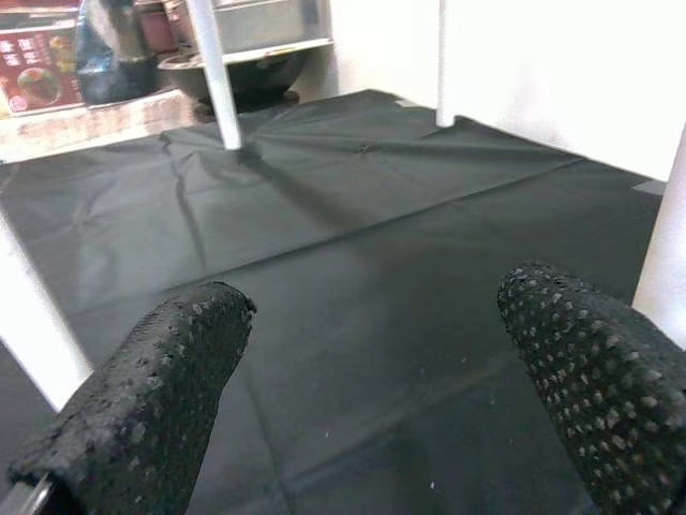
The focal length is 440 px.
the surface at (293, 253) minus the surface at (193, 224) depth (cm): -8.0
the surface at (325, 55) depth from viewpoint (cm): 110.5
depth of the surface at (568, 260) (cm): 35.2
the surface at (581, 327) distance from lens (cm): 7.4
